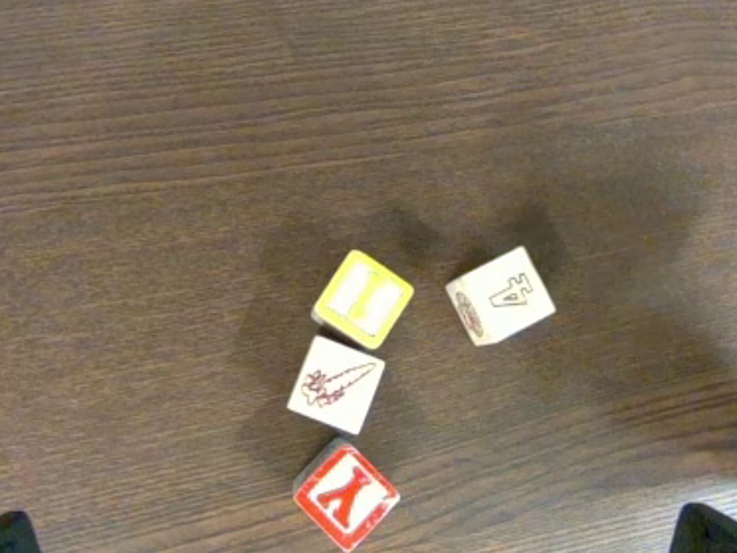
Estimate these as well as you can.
Question: From the camera's view, which side of the plain pale cube seen at (502, 298), right or left, is nearer to the gripper?
Answer: left

Question: Measuring each object's horizontal distance from the right edge of the image, which is closer, the plain pale cube seen at (502, 298) or the red-bordered cube seen at (347, 496)?
Answer: the plain pale cube

Question: In OpenGL-style texture coordinates with v = 0 at the bottom of the image, which has the smaller v, the yellow-faced cube seen at (365, 296) or the red-bordered cube seen at (347, 496)?
Answer: the red-bordered cube

Question: Using screen coordinates where y increases downward, is the dy needed to move a cursor from the red drawing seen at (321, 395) to the yellow-faced cube seen at (365, 296) negative or positive?
Answer: negative

